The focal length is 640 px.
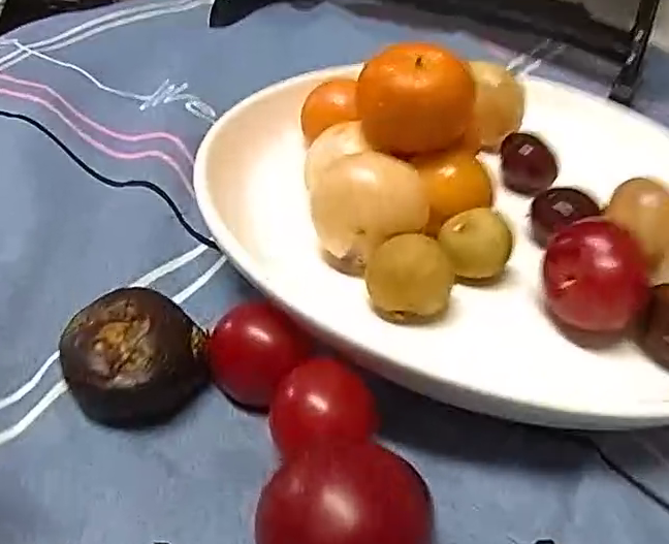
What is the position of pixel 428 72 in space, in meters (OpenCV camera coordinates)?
(0.033, -0.072, 0.218)

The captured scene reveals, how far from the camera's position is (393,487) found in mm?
129

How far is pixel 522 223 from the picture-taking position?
0.265 m

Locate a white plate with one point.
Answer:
(261,202)

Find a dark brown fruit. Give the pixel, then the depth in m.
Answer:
(130, 356), 0.176 m

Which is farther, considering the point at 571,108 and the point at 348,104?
the point at 571,108

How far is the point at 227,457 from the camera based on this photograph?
0.174m

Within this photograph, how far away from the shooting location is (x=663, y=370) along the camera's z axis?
0.645 feet

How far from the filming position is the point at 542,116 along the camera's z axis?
0.333m

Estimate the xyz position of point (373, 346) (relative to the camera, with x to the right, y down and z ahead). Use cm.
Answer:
(1.0, 1.9, 15.8)

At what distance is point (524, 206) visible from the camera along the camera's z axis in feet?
0.908

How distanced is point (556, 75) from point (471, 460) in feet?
1.272

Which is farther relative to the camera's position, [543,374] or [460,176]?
[460,176]

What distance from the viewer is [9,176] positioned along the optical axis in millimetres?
295

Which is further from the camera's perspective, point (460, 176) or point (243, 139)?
point (243, 139)

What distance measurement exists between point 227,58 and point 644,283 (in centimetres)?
33.8

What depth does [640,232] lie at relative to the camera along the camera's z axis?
213mm

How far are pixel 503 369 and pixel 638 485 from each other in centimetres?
5.7
